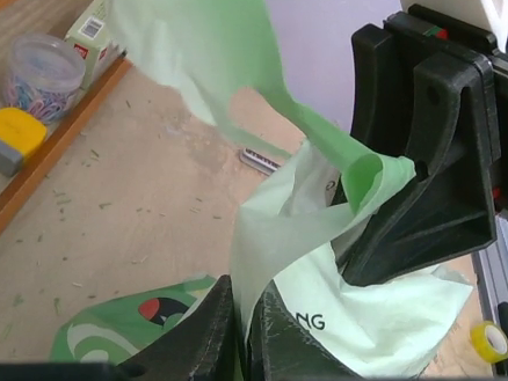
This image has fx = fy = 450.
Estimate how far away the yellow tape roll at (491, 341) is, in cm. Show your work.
Actual span ≈ 4.7 cm
Edge pixels: (480, 323), (499, 361)
Span in pixels = √((499 - 480)² + (361 - 323)²) = 42 px
Distance from the camera = focal length · actual span / span in pixels = 450 · 4.7 / 42 = 50.4 cm
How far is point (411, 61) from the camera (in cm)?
19.0
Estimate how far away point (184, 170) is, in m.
0.463
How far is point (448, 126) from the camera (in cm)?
16.5
